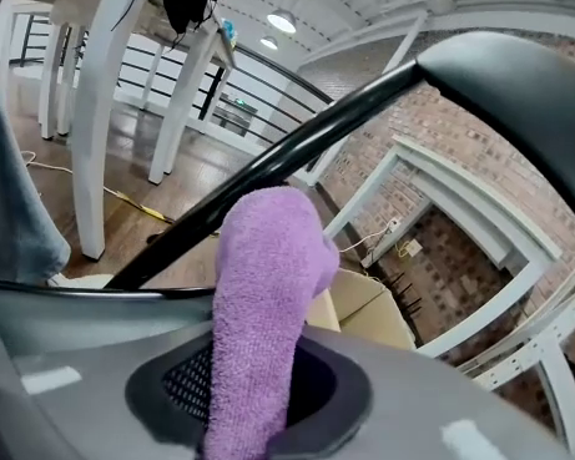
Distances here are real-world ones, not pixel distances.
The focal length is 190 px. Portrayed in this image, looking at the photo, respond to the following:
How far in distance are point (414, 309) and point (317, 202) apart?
1308mm

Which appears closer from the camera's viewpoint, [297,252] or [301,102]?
[297,252]

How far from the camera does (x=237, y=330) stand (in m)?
0.06

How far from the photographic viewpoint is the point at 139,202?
2.020ft

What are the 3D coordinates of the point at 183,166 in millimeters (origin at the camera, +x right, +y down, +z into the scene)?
(-636, -402, 1024)

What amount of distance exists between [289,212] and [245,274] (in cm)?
3.4

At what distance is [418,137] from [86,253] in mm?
2076

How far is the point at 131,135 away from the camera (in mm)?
932

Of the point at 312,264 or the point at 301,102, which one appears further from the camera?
the point at 301,102

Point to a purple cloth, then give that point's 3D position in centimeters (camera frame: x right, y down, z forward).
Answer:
(257, 298), at (-1.0, 2.4, 6.3)

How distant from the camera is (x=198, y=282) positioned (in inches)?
22.84

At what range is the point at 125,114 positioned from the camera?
3.630 ft

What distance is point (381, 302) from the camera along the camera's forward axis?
23.23 inches

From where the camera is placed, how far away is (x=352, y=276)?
1.732ft

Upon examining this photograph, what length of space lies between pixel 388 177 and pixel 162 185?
1.65 meters

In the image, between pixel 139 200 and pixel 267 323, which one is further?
pixel 139 200

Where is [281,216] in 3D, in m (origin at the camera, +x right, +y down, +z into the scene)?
(-0.003, -0.006, 0.081)

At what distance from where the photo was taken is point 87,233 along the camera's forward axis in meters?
0.31
